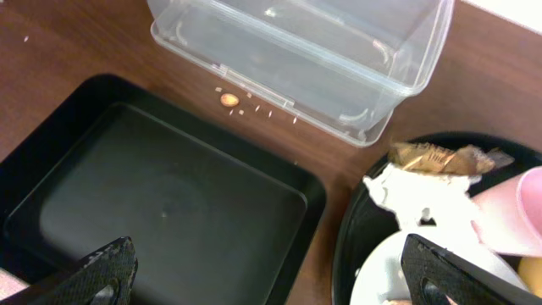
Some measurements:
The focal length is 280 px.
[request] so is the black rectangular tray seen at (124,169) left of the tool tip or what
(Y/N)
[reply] Y
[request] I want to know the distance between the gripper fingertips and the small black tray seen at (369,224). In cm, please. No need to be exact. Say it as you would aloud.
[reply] Twenty-two centimetres
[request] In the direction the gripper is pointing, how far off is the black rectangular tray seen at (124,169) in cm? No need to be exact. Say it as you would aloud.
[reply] Eighteen centimetres
